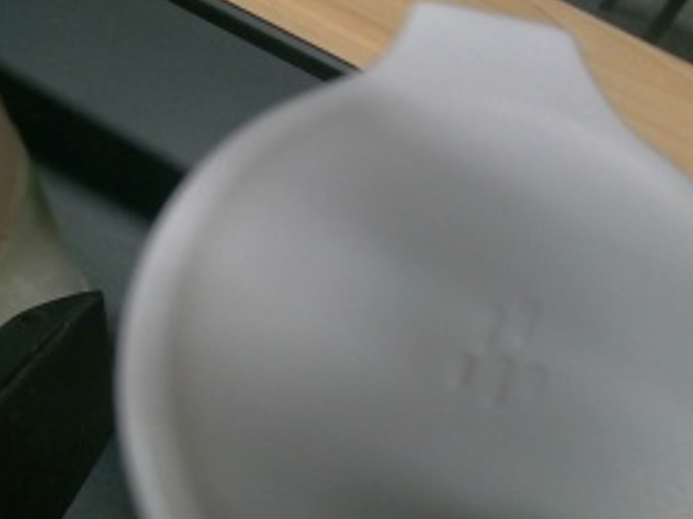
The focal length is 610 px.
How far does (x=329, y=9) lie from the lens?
29.8 centimetres

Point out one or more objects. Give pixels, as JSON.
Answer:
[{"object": "white lid", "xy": [483, 354]}]

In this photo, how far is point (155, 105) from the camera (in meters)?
0.249

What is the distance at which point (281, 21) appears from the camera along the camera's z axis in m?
0.292

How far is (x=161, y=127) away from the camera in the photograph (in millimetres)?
246

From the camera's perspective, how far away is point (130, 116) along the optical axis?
24.5 cm

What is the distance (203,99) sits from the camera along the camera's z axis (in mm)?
253

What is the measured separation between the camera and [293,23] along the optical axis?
29.2 centimetres
